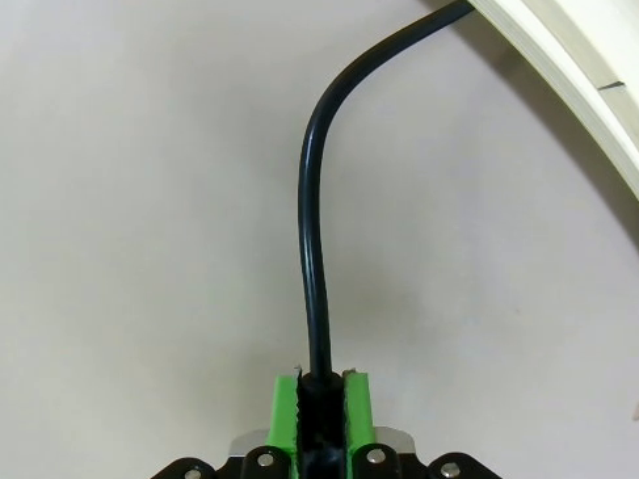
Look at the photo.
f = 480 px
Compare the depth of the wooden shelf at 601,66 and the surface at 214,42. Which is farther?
surface at 214,42
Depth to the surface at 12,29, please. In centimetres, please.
18.3
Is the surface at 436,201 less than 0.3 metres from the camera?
yep
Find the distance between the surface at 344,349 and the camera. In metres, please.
0.201
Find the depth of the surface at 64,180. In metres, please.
0.192
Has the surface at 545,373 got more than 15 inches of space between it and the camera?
nope
